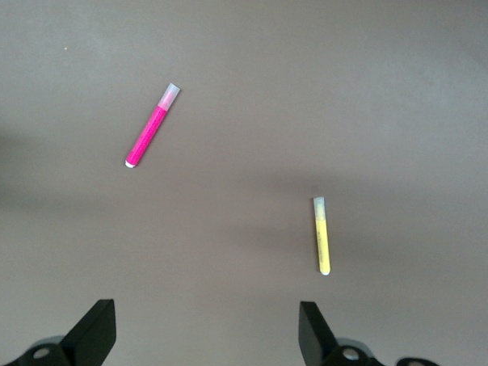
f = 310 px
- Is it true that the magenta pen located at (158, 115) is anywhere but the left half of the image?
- No.
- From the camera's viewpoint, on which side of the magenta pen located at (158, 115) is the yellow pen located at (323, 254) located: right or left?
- Right.
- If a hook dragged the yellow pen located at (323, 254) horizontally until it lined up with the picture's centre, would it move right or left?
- Left.
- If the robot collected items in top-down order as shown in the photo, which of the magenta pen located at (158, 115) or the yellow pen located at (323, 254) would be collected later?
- The yellow pen.
